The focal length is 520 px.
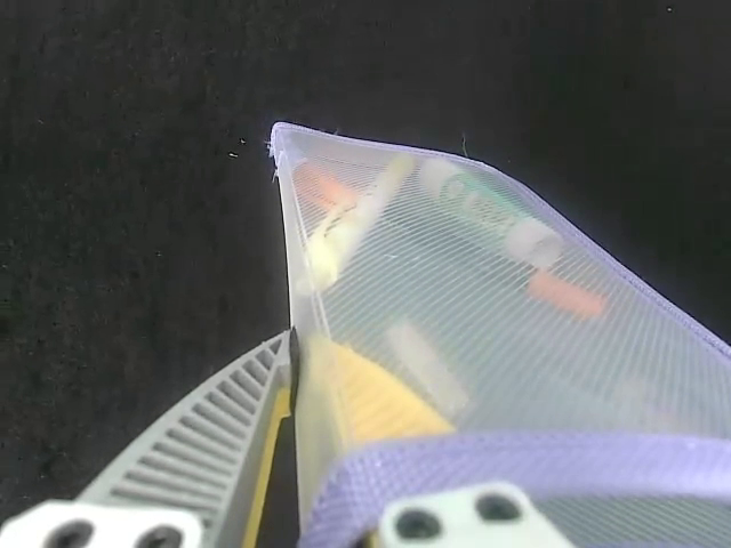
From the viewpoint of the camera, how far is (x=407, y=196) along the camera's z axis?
0.824ft

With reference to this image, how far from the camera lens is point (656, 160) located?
28.8 cm

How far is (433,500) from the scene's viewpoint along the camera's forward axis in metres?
0.08

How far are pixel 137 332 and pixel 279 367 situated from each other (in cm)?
17.1

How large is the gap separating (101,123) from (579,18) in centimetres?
24.9

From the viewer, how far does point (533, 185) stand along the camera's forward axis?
0.28 meters

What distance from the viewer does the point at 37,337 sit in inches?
10.07

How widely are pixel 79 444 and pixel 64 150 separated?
0.15m

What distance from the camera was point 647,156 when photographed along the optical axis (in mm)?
288

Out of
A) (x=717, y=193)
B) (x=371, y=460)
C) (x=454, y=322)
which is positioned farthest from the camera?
(x=717, y=193)

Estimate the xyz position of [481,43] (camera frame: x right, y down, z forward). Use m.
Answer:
(0.066, -0.116, 0.270)

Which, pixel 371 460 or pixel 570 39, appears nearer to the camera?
pixel 371 460

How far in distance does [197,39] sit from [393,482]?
23.7 cm

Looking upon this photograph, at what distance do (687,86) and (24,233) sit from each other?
0.35 metres

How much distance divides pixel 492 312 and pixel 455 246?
4.1 centimetres

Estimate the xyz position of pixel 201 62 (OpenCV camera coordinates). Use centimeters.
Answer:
(-7.4, -10.0, 25.2)

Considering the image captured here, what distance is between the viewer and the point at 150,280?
260mm

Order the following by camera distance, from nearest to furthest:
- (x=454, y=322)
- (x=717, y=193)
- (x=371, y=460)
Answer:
(x=371, y=460)
(x=454, y=322)
(x=717, y=193)

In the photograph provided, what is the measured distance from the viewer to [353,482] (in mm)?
82

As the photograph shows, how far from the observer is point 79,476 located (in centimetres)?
26.5

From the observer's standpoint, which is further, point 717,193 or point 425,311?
point 717,193

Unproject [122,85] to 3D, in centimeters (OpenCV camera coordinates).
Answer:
(-11.0, -8.7, 24.9)
